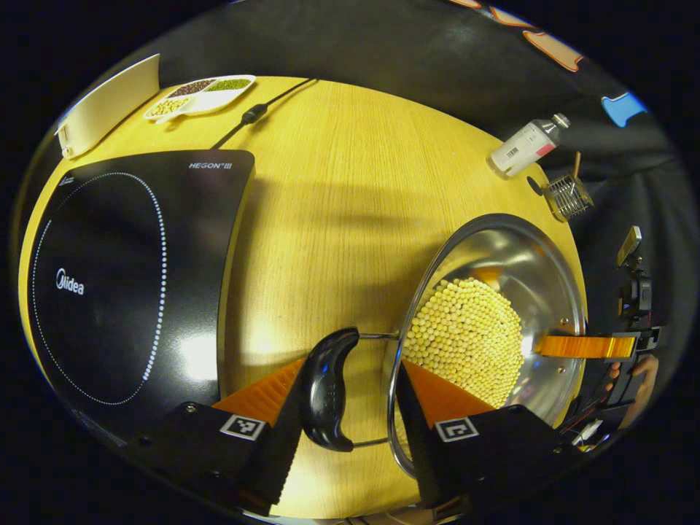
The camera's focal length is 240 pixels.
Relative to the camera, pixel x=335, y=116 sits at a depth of 0.258 metres.
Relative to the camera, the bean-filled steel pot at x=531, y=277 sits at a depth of 0.198 metres.
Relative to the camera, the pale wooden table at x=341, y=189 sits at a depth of 0.217 metres.
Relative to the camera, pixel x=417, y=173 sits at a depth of 0.255 metres.
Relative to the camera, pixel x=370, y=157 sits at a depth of 0.244 metres.
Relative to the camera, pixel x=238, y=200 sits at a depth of 0.133 metres.
